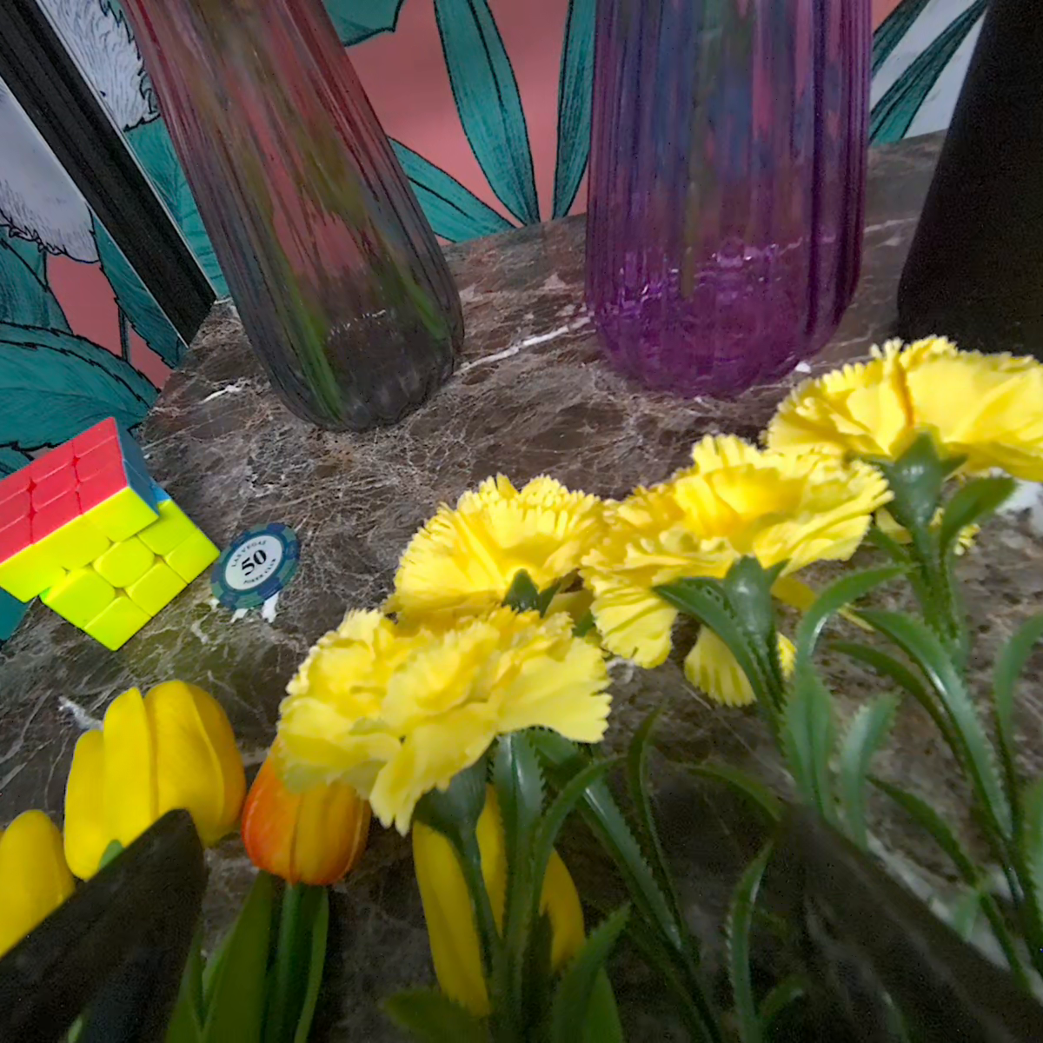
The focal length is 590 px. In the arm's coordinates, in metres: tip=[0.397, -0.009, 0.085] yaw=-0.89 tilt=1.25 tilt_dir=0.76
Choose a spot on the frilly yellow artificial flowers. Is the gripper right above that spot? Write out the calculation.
Frilly yellow artificial flowers: pixel (476, 706)
Going straight down, the gripper lands at: (519, 887)
Offset right in the picture ≈ -0.001 m
Offset up in the picture ≈ 0.021 m
Picture right, in the arm's axes = (cos(yaw), sin(yaw)) = (cos(-0.89), sin(-0.89)) = (0.629, -0.777)
Picture up, in the arm's axes = (-sin(yaw), cos(yaw)) = (0.777, 0.629)
Move = offset right · picture right + offset up · picture up = -0.001 · (0.629, -0.777) + 0.021 · (0.777, 0.629) = (0.016, 0.014) m
New position = tip + move = (0.397, -0.009) + (0.016, 0.014) = (0.413, 0.005) m
Length of the move = √(0.016² + 0.014²) = 0.021 m
Lined up (within 0.02 m)? 0.021 ≥ 0.02, so no
